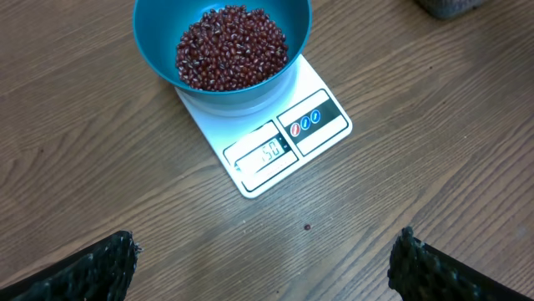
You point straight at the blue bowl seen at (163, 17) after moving 4.3 inches to the left and 2.9 inches up.
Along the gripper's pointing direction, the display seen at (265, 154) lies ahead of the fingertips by 7.9 inches.
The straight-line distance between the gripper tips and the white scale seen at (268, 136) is 8.6 inches.
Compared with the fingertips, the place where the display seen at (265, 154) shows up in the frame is higher.
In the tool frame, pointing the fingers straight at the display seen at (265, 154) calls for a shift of 0.1 inches to the left and 2.6 inches down.
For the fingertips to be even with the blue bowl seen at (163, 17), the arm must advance 9.6 inches.
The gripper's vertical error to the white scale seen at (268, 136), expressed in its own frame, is 1.9 inches down.
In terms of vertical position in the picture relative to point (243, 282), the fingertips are further up.
